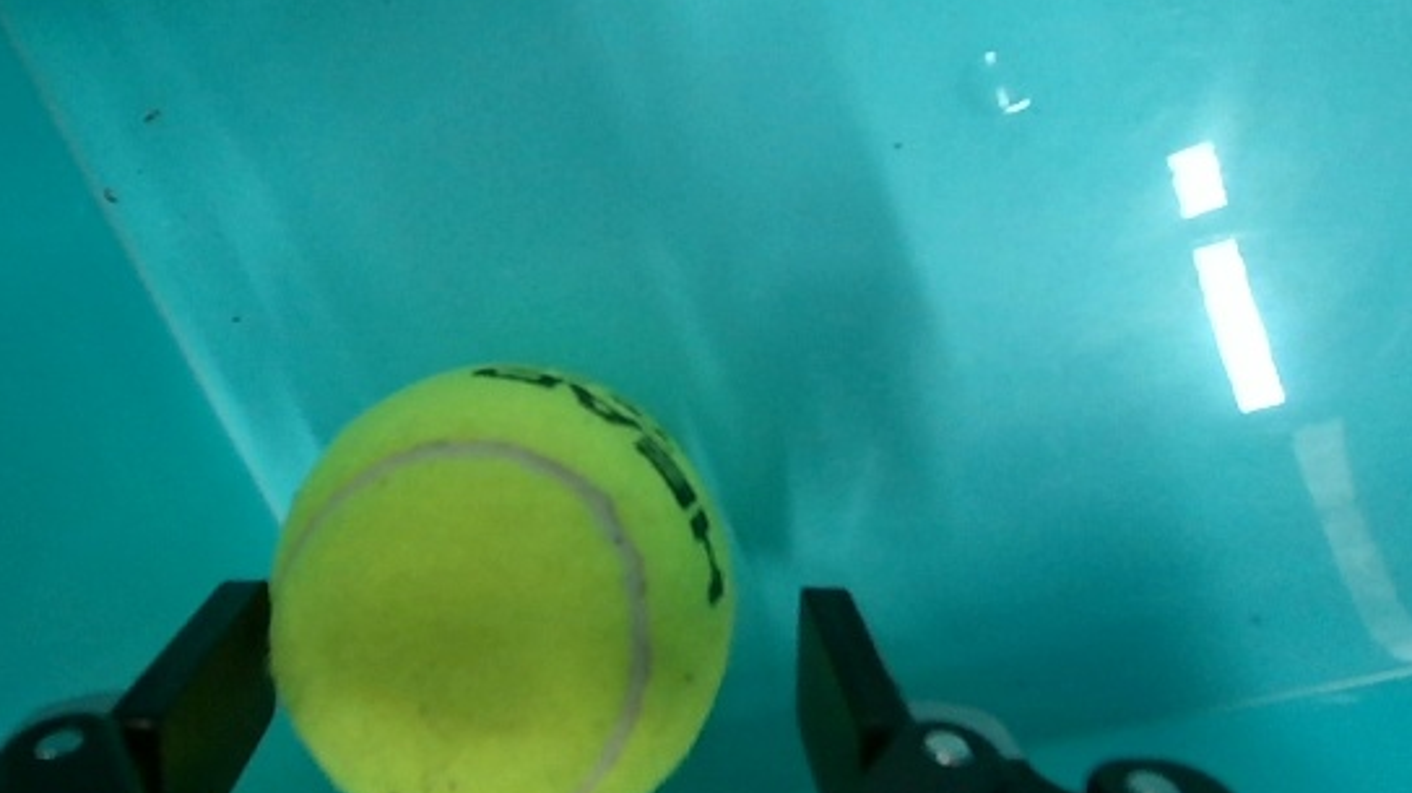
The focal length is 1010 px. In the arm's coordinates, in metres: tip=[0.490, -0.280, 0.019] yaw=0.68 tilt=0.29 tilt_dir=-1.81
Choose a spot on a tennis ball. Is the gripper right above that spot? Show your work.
Tennis ball: pixel (503, 643)
Going straight down, the gripper lands at: (543, 619)
Gap right in the picture ≈ 0.005 m, ignoring height (the point only appears left of the landing spot because of the viewpoint)
Gap up in the picture ≈ 0.022 m, ignoring height (the point only appears below the landing spot because of the viewpoint)
Picture right, in the arm's axes = (cos(yaw), sin(yaw)) = (cos(0.68), sin(0.68)) = (0.778, 0.629)
Picture up, in the arm's axes = (-sin(yaw), cos(yaw)) = (-0.629, 0.778)
Move = gap right × picture right + gap up × picture up = 0.005 × (0.778, 0.629) + 0.022 × (-0.629, 0.778) = (-0.010, 0.020) m
Target = tip + move = (0.490, -0.280) + (-0.010, 0.020) = (0.480, -0.260) m
Distance to move = √((-0.010)² + 0.020²) = 0.022 m
Lined up (within 0.02 m)? 0.022 ≥ 0.02, so no
